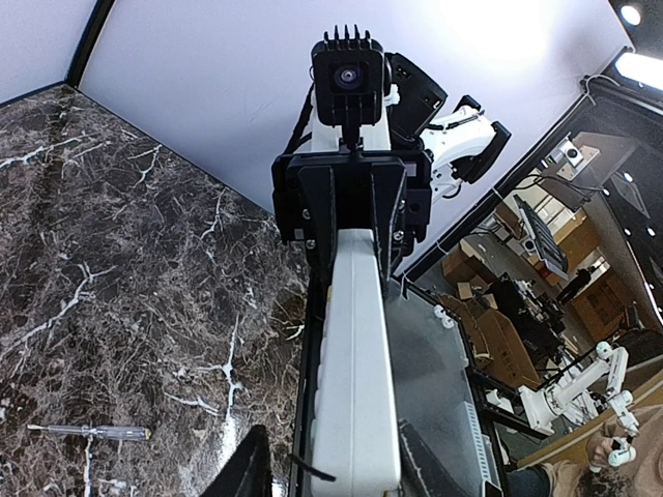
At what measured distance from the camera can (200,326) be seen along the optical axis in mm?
462

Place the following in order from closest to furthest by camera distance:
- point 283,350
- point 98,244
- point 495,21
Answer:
1. point 98,244
2. point 283,350
3. point 495,21

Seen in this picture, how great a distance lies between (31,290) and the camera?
0.319 metres

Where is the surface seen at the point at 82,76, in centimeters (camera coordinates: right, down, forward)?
(-59.2, -42.8, 66.4)

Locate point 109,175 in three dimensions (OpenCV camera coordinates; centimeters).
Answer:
(-36.9, -12.9, 53.0)

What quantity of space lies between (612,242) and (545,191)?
543.5 centimetres

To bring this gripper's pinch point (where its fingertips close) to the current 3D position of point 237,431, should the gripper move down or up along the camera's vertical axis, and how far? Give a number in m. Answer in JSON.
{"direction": "down", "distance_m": 0.166}

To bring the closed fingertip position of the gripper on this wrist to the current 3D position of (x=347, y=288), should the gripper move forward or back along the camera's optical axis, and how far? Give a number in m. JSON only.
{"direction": "forward", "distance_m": 0.045}

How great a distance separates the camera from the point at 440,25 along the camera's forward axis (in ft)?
1.957

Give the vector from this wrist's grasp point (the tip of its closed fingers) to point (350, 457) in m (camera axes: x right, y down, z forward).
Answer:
(0.004, -0.009, -0.023)

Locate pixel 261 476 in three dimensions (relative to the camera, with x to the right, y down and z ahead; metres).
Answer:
(-0.016, 0.058, 0.078)

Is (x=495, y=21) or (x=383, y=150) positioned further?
(x=495, y=21)

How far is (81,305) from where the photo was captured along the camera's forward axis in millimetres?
357

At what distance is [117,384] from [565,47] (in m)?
1.009

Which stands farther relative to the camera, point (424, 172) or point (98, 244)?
point (98, 244)

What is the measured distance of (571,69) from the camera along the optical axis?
60.4 centimetres

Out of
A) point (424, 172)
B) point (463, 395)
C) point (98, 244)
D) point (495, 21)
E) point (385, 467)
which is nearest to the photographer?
point (385, 467)

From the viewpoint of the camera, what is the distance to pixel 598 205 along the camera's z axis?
15.528 ft

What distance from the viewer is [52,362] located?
0.949 ft

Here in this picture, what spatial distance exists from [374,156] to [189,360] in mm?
346

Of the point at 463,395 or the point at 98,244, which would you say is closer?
the point at 98,244

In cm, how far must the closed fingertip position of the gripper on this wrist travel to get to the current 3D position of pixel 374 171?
14.3

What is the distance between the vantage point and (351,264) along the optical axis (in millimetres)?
155

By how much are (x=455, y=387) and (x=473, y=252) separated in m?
3.192

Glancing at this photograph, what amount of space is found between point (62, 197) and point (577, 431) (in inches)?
110.16

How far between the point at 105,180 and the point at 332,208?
1.664 ft

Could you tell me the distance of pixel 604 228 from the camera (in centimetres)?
454.5
